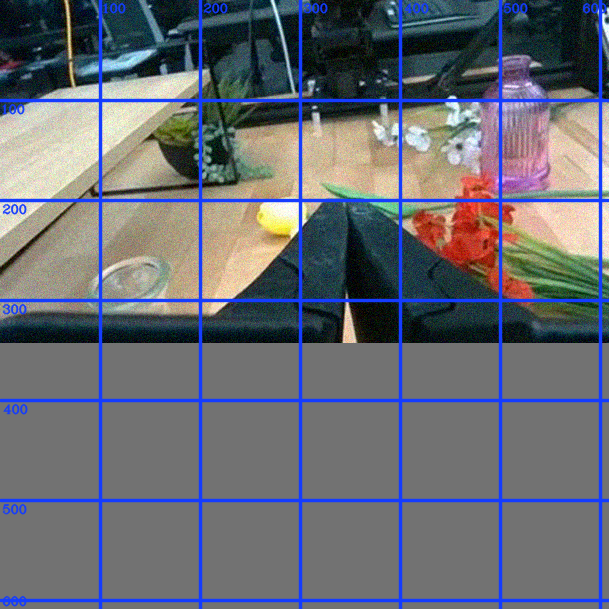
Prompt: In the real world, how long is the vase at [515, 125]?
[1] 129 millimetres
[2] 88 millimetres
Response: 1

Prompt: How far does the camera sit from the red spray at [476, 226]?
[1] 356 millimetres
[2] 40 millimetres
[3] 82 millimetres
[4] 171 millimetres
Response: 1

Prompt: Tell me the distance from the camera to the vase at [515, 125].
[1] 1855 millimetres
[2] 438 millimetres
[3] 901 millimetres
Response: 2

